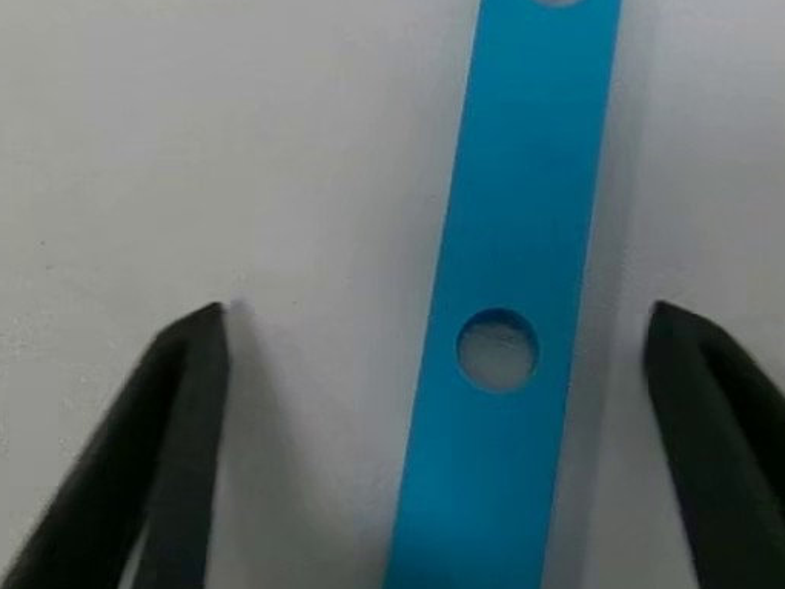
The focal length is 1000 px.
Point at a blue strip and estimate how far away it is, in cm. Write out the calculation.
Pixel: (487, 406)
Edges: (419, 375), (569, 399)
Span in the image = √((569 − 419)² + (399 − 375)²) = 152 px
Actual span ≈ 1.8 cm
Depth = focal length × actual span ÷ span in the image = 1000 × 1.8 ÷ 152 = 11.8 cm
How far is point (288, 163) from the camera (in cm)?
13.4
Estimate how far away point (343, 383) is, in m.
0.129
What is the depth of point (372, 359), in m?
0.129
